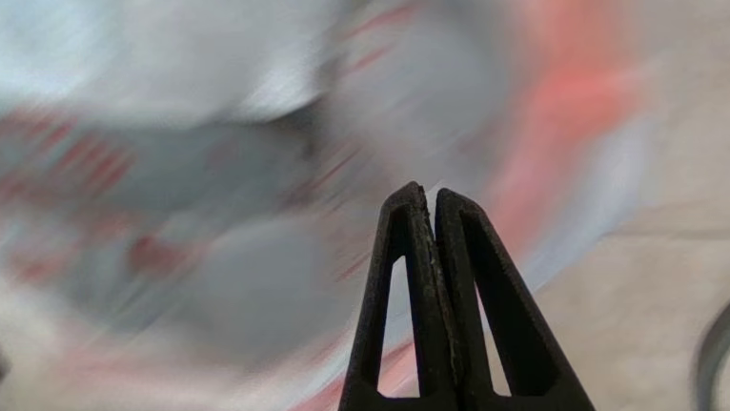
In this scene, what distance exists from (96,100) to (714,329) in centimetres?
40.2

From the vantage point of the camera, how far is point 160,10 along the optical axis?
218mm

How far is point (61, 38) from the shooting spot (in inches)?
8.21

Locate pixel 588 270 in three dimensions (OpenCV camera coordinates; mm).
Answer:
(160, 46, 437)

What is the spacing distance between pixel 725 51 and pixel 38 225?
14.34 inches

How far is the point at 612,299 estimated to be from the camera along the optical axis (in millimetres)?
437

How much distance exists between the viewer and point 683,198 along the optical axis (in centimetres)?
39.3

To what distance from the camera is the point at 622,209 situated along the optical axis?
0.410 meters

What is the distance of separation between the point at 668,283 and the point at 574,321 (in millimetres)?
73

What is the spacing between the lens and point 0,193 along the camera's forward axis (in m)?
0.218

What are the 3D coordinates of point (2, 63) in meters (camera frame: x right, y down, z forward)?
(-0.120, -0.047, 0.208)

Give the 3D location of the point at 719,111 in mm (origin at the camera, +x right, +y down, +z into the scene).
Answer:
(213, -57, 367)

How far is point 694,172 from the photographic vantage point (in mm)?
385

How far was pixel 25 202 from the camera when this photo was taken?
0.724 feet

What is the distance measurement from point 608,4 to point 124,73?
279 mm

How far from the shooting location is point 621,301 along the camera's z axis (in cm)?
43.5
